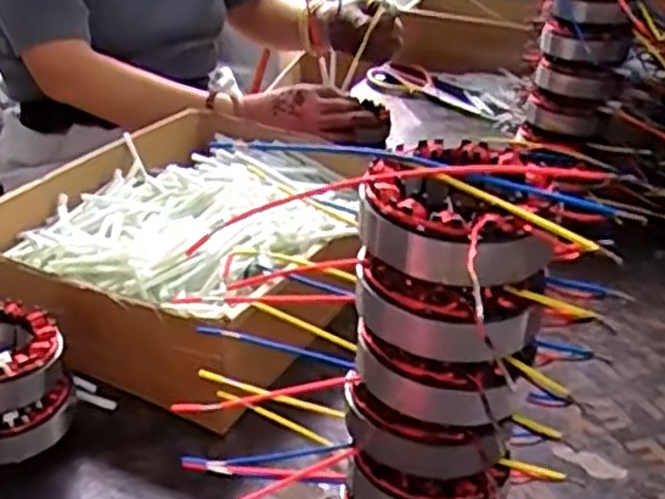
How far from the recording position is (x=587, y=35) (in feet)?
2.60

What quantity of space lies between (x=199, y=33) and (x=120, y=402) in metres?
0.68

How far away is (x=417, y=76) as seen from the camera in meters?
1.22

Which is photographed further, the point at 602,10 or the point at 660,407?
the point at 602,10

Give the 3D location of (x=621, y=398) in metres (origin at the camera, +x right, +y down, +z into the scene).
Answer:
(0.216, 0.111, 0.608)

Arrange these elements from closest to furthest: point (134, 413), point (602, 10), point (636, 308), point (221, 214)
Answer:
point (134, 413) < point (221, 214) < point (636, 308) < point (602, 10)

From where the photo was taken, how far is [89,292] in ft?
1.73

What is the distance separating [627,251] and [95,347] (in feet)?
1.73

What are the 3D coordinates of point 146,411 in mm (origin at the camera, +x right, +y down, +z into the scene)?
(-127, 111, 548)

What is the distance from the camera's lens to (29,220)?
2.081 ft

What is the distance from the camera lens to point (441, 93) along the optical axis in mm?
1132

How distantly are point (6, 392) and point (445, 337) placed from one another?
0.863ft

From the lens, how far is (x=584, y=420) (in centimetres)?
58.0

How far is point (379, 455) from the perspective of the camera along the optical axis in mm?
413

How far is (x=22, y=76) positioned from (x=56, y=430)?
2.229ft

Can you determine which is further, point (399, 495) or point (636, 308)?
point (636, 308)

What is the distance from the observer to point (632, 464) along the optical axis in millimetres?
542

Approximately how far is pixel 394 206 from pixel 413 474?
5.83 inches

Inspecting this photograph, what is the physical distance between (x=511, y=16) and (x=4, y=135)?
33.50 inches

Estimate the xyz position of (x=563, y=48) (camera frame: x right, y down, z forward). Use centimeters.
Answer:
(23.5, -20.4, 82.7)

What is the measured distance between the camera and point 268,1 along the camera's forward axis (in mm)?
1205

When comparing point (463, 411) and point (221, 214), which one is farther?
point (221, 214)

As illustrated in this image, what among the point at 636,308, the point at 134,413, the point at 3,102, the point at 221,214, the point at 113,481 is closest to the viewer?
the point at 113,481
